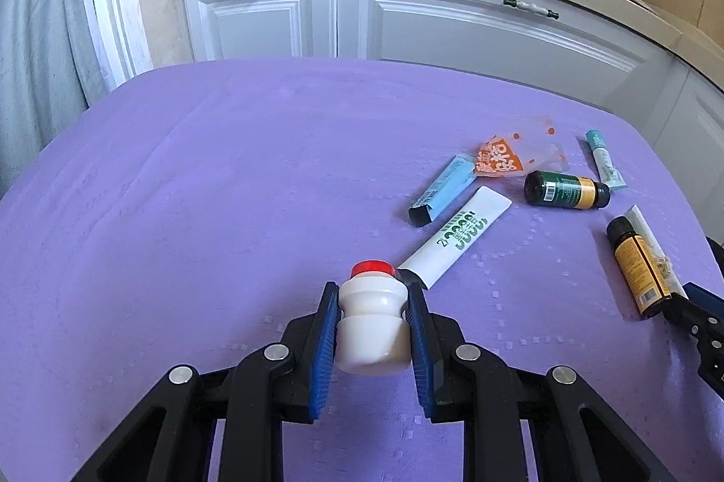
Q: When adding a border on one side to centre the black cap located at (x=621, y=227), which side is left without a border, left or right?
A: left
Q: If the white tube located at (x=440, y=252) tows the black cap located at (x=621, y=227) behind it, which way is the pair heading in the image, right or left?
A: left
